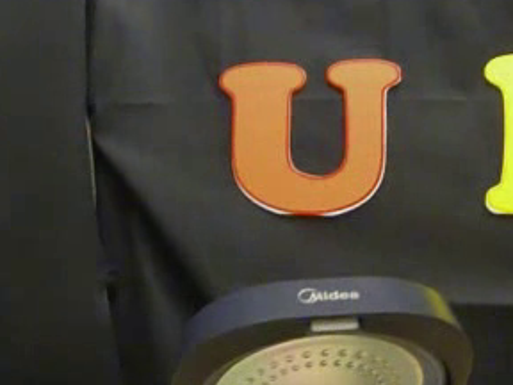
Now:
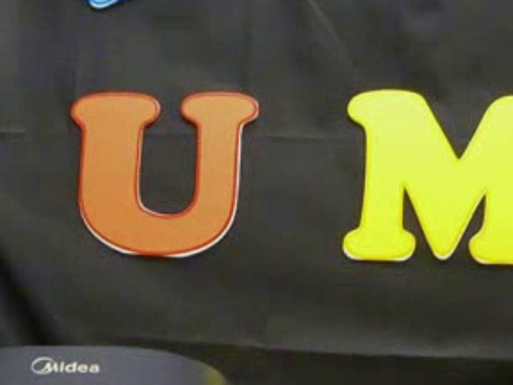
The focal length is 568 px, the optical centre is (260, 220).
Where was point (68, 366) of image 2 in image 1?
[331, 294]
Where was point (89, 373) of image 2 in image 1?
[350, 299]
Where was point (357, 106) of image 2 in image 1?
[493, 69]
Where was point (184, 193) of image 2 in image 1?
[334, 155]
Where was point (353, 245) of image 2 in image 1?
[495, 200]
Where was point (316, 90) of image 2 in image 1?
[453, 55]
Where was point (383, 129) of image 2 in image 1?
out of view
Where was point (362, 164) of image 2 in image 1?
[501, 124]
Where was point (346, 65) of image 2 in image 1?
[480, 31]
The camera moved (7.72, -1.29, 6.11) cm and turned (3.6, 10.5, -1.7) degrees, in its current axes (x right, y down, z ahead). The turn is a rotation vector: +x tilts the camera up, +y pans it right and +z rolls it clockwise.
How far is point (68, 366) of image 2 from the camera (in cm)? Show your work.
Same point in image 1: (331, 294)
Lens distortion: too large to triangulate
Depth by eye ~ 27.2 cm
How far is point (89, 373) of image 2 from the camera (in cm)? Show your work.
Same point in image 1: (350, 299)
Lens distortion: too large to triangulate
Depth by eye ~ 27.1 cm
